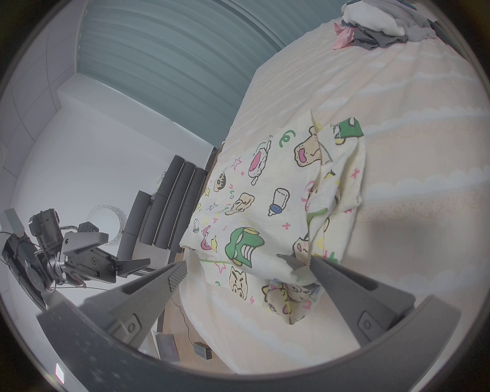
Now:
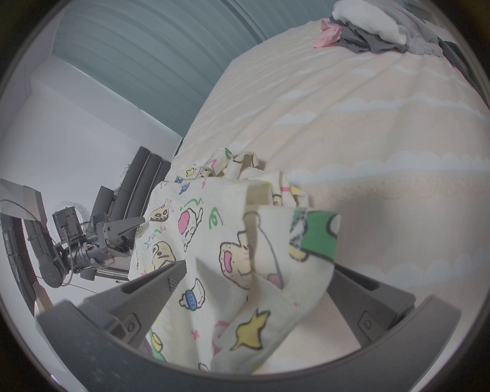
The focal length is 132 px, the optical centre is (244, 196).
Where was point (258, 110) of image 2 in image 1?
[300, 103]
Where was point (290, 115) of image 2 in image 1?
[329, 101]
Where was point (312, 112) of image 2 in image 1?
[345, 97]
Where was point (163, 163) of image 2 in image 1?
[196, 170]
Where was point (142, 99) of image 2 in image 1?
[174, 112]
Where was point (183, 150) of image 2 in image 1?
[229, 146]
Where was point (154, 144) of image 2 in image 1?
[188, 153]
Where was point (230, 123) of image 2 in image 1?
[276, 116]
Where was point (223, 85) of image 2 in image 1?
[256, 90]
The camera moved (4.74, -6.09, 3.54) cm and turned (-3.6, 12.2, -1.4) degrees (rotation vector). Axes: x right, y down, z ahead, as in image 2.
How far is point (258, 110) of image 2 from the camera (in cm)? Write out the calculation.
Match in image 1: (300, 103)
Lens distortion: too large to triangulate
Estimated depth ≈ 19.5 cm
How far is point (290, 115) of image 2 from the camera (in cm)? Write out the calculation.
Match in image 1: (329, 101)
Lens distortion: too large to triangulate
Estimated depth ≈ 14.3 cm
